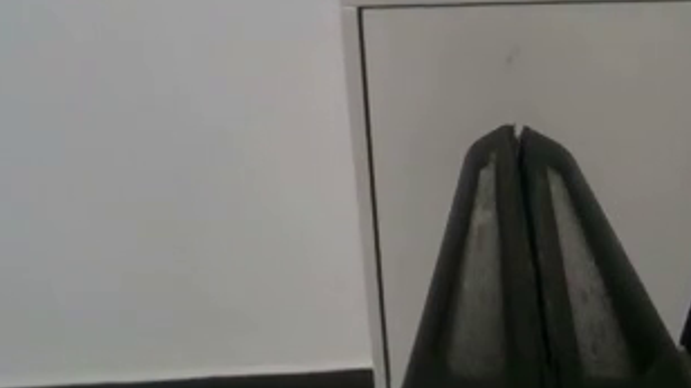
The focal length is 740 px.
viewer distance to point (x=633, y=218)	0.515 m
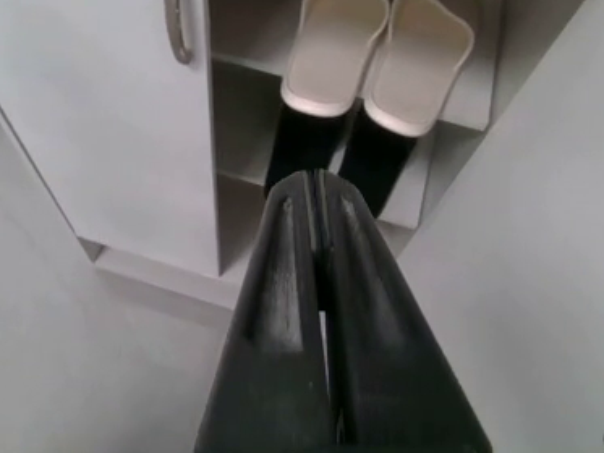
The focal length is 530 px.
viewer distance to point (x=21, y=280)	1.066 m
